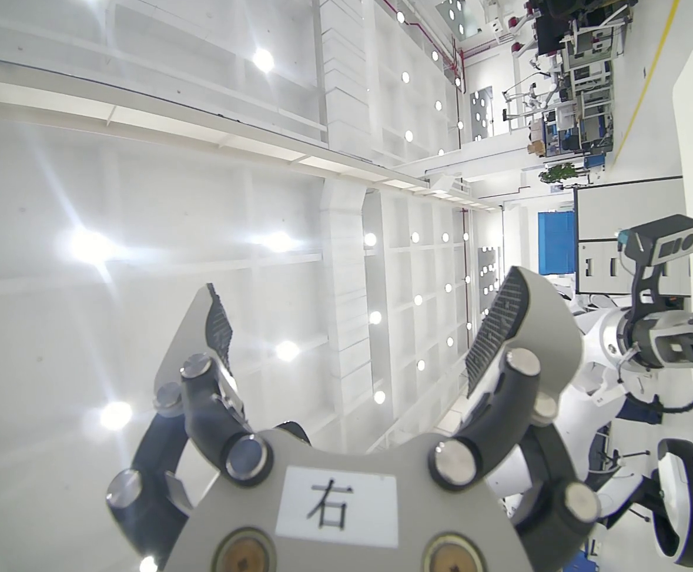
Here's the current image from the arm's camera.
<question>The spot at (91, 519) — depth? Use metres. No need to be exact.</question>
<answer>Approx. 3.1 metres</answer>
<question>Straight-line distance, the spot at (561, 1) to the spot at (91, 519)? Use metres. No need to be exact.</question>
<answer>Approx. 8.4 metres</answer>
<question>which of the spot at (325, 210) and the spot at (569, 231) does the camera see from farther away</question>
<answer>The spot at (325, 210)</answer>
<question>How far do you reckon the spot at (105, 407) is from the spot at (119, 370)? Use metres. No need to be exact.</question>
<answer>Approx. 0.5 metres</answer>
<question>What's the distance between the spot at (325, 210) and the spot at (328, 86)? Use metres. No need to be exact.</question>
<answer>Approx. 2.4 metres</answer>
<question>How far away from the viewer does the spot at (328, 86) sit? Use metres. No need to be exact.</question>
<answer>Approx. 5.0 metres</answer>
